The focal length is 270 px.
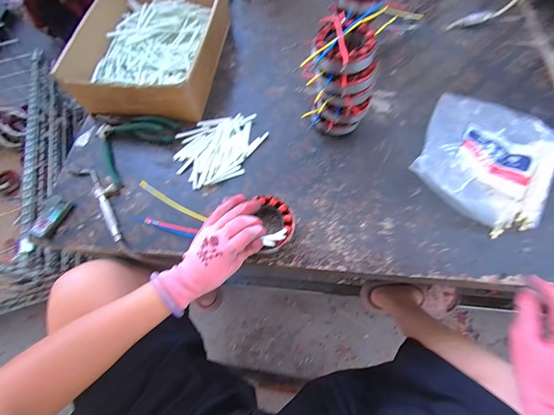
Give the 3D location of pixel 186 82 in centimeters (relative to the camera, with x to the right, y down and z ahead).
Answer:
(-14.9, -20.5, 44.3)

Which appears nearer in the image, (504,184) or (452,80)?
(504,184)

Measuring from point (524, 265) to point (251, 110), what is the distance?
50.8 centimetres

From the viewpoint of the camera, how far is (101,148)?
0.50 m

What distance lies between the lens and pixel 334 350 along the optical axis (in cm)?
85.0

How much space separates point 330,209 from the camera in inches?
17.31

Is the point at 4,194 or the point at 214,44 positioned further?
the point at 4,194

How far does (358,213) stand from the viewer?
0.43m

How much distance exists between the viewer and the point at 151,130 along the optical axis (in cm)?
49.8

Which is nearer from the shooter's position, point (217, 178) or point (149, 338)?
point (149, 338)

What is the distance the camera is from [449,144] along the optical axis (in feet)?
1.37

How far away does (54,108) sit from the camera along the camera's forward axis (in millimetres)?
931

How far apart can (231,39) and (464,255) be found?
63.4 centimetres

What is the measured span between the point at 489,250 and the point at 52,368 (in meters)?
0.57

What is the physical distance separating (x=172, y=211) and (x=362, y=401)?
44.0 cm

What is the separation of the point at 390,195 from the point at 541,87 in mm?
394

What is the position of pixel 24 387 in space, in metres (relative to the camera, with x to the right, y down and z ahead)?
(-0.244, 0.174, 0.260)

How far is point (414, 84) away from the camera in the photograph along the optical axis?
538 mm

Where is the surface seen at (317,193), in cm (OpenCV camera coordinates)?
(6.8, -2.3, 45.1)

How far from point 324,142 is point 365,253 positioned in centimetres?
21.6

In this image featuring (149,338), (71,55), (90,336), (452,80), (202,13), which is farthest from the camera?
(202,13)

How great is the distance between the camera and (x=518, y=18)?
1.947 feet

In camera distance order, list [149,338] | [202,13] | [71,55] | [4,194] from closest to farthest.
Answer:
[149,338] < [71,55] < [202,13] < [4,194]
